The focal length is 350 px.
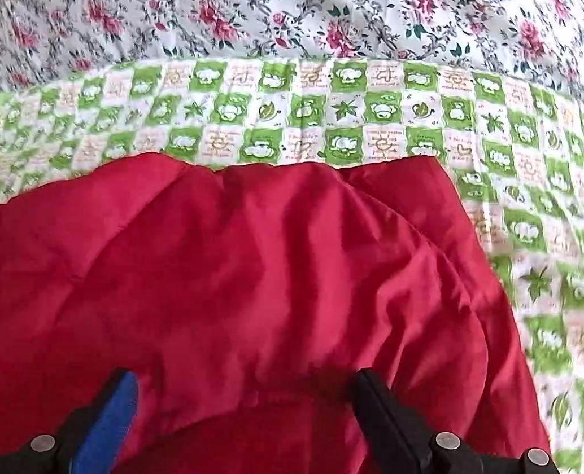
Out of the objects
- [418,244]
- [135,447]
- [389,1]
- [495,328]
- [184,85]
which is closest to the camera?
[135,447]

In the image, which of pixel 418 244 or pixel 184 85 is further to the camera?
pixel 184 85

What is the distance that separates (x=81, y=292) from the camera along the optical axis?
0.428ft

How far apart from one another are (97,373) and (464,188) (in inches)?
11.43

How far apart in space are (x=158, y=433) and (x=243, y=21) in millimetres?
397

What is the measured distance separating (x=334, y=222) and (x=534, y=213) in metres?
0.220

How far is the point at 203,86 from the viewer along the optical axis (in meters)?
0.357

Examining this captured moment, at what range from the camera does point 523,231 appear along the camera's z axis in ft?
0.782

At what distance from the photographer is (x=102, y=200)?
156mm

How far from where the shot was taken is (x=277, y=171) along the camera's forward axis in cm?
16.7

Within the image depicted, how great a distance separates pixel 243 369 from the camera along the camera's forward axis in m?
0.109

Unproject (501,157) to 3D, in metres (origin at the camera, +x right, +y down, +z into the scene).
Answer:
(0.209, -0.084, 0.295)

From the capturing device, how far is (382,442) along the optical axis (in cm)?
8.0

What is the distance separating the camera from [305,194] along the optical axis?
154mm

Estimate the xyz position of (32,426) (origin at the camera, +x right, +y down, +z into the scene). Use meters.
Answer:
(-0.096, 0.070, 0.089)

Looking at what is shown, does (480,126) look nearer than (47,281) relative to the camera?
No

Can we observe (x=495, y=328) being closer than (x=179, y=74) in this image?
Yes

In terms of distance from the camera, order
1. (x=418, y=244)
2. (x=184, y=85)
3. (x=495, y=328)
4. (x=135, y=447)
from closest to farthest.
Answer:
(x=135, y=447) < (x=495, y=328) < (x=418, y=244) < (x=184, y=85)

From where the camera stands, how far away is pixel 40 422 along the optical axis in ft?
0.297

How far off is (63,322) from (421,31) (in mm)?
415

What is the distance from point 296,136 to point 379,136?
8.0 cm

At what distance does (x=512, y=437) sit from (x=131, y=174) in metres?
0.209

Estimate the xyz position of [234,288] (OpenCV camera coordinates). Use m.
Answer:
(-0.021, 0.019, 0.125)
